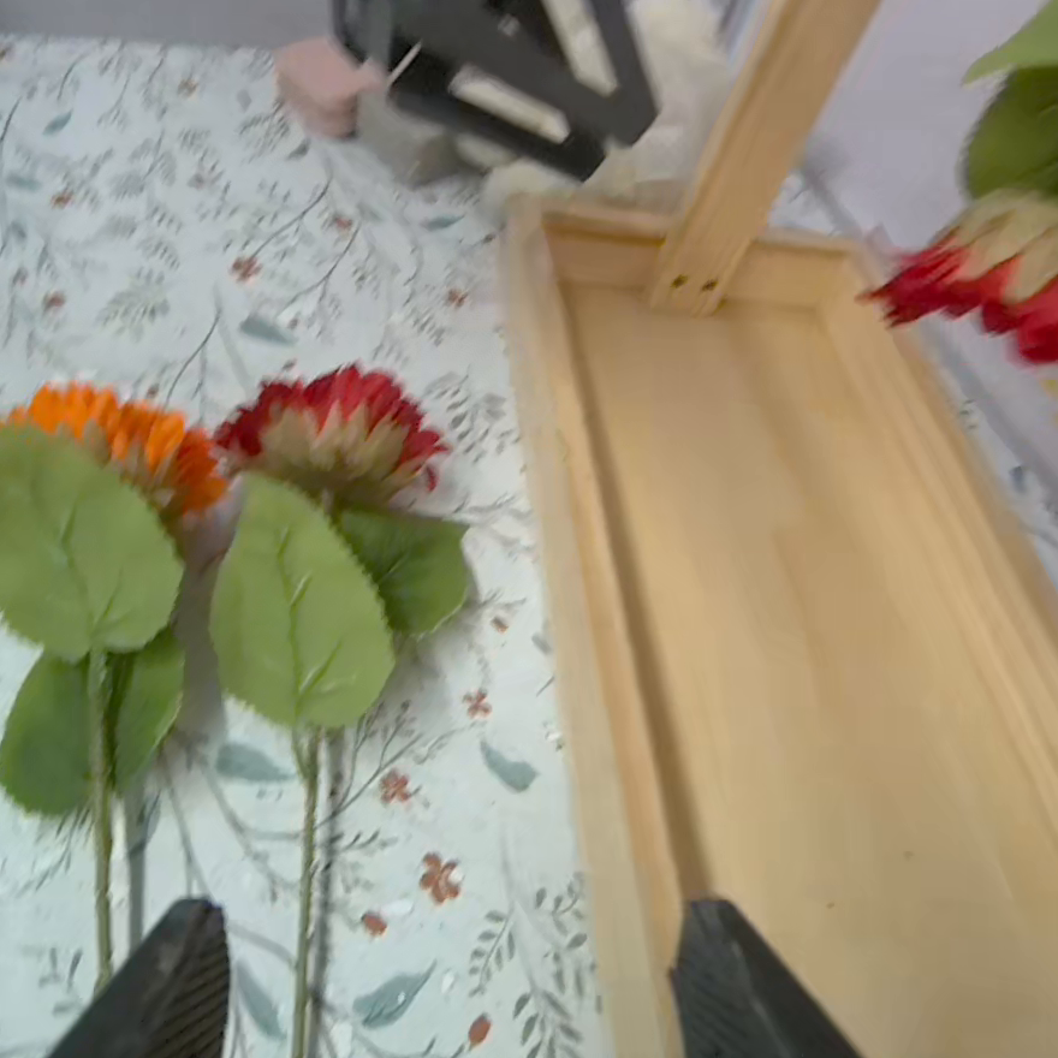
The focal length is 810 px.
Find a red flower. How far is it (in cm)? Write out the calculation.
Location: (343, 437)
Edges: (243, 407), (437, 454)
Size in pixels = sqrt((437 - 243)^2 + (454 - 407)^2) = 200 px
Real size ≈ 9.0 cm
Depth = focal length * real size / size in pixels = 810 * 9.0 / 200 = 36.5 cm
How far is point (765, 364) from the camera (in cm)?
51.8
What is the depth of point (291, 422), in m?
0.346
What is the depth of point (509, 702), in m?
0.359
